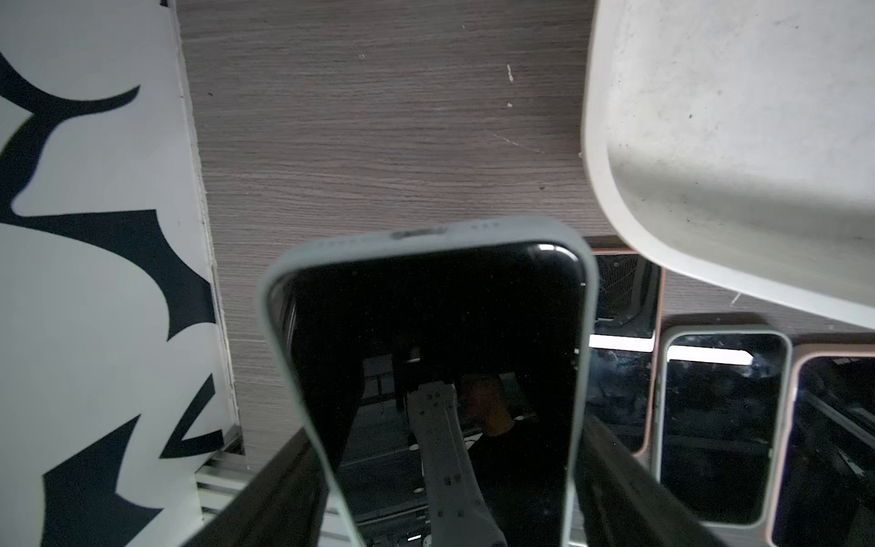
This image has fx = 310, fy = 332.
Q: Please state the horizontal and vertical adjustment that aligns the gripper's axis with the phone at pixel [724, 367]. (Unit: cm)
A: right: 19.0 centimetres / down: 6.2 centimetres
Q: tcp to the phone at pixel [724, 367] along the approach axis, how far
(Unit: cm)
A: approximately 9.1 centimetres
